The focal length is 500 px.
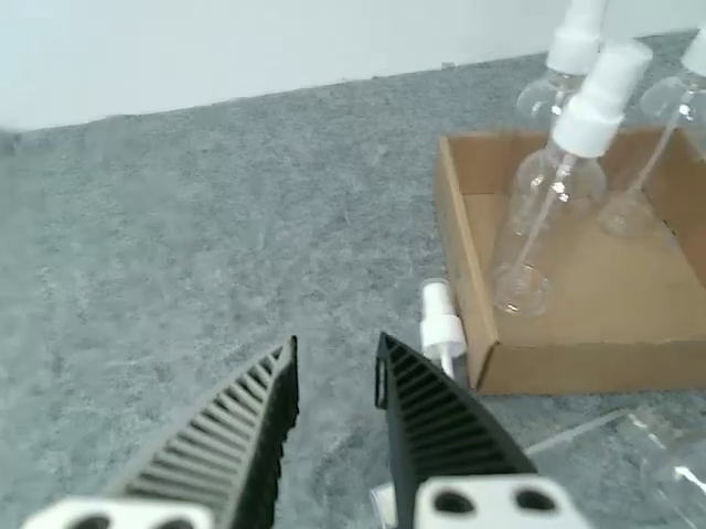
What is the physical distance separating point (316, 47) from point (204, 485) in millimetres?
436

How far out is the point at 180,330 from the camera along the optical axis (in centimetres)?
29.7

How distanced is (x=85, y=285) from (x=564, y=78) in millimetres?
308

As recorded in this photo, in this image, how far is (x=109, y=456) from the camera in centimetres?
24.9

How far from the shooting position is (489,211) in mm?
346

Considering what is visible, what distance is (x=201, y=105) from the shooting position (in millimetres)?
459

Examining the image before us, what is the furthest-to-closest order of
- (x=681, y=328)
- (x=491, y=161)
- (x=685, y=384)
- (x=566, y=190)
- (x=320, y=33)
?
(x=320, y=33)
(x=491, y=161)
(x=681, y=328)
(x=685, y=384)
(x=566, y=190)

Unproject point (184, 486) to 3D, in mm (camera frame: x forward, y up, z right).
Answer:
(78, -34, -26)

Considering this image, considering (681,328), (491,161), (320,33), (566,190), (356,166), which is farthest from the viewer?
(320,33)

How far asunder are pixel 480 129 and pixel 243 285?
23.9 centimetres

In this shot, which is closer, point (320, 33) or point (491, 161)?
point (491, 161)

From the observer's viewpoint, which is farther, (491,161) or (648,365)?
(491,161)

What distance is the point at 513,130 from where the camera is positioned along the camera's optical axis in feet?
1.035

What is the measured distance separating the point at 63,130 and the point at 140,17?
4.88 inches

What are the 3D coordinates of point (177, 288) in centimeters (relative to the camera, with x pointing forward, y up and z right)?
(31.8, -1.2, -11.1)

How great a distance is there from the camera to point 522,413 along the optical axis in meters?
0.253

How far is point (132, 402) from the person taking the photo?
0.877 feet

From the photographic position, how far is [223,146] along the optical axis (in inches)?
16.37

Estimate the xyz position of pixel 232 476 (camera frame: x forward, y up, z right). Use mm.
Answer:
(81, -34, -19)

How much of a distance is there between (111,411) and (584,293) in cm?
27.5

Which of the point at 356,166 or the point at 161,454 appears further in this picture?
the point at 356,166

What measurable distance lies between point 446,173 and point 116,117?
0.318 metres

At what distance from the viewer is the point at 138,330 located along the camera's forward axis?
0.978 ft
